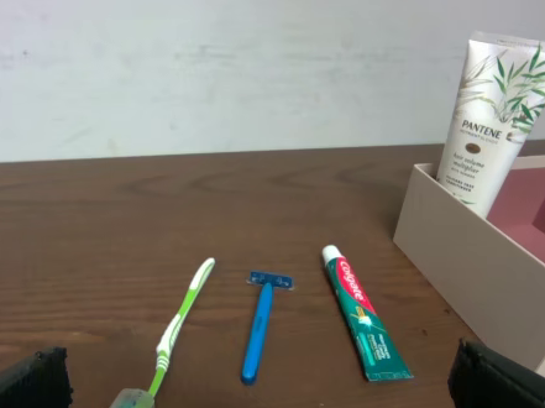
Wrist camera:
If the robot picked up the blue razor @ (270, 280), it would carry it to the white tube @ (514, 67) by moving it to the right in the frame.
Looking at the image, the white tube @ (514, 67) is positioned relative to the blue razor @ (270, 280) in this vertical direction: up.
